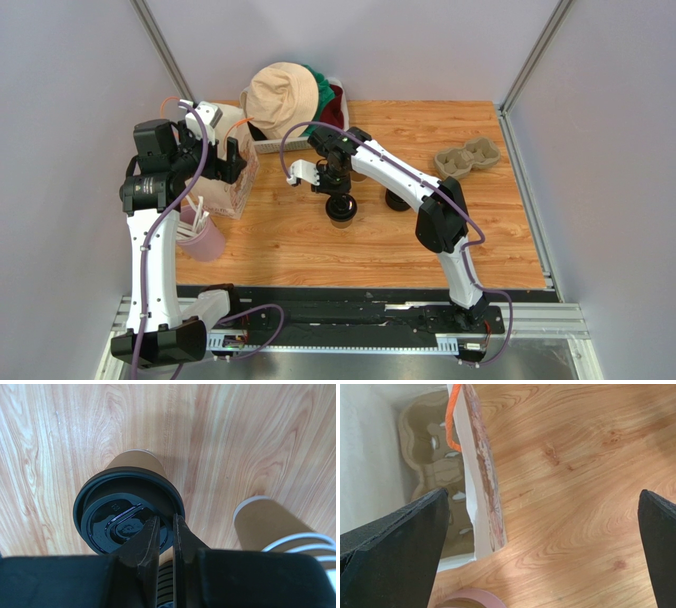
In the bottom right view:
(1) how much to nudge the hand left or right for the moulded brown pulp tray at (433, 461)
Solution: 14.5 centimetres to the left
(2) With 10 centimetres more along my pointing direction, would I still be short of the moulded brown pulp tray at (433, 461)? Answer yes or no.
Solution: yes
